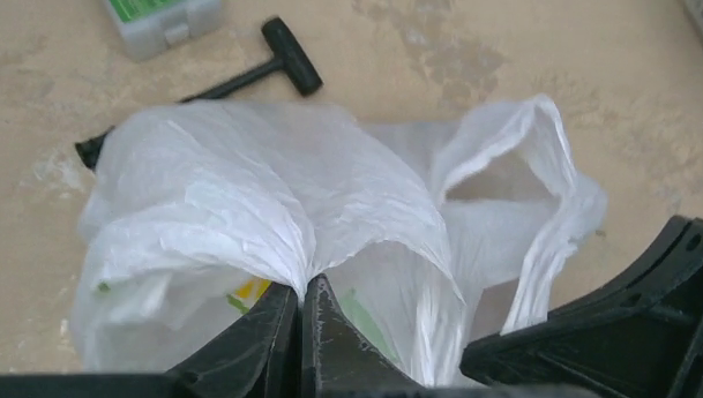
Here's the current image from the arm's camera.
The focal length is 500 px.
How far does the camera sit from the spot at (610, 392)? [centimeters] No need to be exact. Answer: 21 centimeters.
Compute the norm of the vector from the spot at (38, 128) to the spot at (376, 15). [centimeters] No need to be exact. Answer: 31 centimeters.
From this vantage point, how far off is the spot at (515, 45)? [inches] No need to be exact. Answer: 20 inches.
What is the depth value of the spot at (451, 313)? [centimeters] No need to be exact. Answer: 26 centimeters.
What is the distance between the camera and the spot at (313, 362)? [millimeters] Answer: 82 millimeters.
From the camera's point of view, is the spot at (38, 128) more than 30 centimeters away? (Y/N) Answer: Y.
